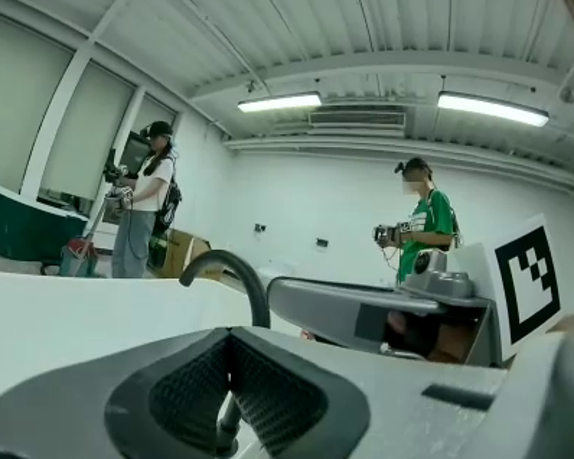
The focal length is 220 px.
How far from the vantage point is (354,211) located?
11.345ft

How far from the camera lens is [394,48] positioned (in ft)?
5.790

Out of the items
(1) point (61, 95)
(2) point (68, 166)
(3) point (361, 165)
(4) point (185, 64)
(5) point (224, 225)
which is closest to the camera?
(1) point (61, 95)

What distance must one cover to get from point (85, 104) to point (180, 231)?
219.9cm

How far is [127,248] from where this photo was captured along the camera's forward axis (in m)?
1.368

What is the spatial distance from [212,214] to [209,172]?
849mm

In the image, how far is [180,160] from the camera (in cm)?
326.1

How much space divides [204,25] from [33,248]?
297.6 centimetres

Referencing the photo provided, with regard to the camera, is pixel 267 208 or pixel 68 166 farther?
pixel 267 208

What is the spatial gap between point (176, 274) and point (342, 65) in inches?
119.13

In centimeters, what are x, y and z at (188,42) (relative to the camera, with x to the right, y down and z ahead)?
(-103.9, -229.0, 194.0)

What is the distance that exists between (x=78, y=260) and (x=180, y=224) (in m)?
2.439

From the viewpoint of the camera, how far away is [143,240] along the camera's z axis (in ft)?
4.679

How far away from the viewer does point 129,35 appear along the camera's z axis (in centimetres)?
167.9

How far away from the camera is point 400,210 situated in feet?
10.611

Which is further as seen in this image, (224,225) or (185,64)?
(224,225)

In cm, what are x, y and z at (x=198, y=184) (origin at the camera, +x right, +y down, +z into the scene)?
(-159.1, -84.5, 369.4)

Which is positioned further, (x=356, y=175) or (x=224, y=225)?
(x=224, y=225)

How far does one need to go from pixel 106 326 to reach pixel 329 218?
3300 millimetres

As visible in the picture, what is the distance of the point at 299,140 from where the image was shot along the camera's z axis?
3401 millimetres

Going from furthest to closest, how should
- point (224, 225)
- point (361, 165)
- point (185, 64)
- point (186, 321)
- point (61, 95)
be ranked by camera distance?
point (224, 225) > point (361, 165) > point (185, 64) > point (61, 95) > point (186, 321)

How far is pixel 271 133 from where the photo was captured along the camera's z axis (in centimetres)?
393.0

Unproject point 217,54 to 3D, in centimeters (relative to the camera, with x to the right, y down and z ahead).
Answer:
(-73.7, -220.0, 216.5)
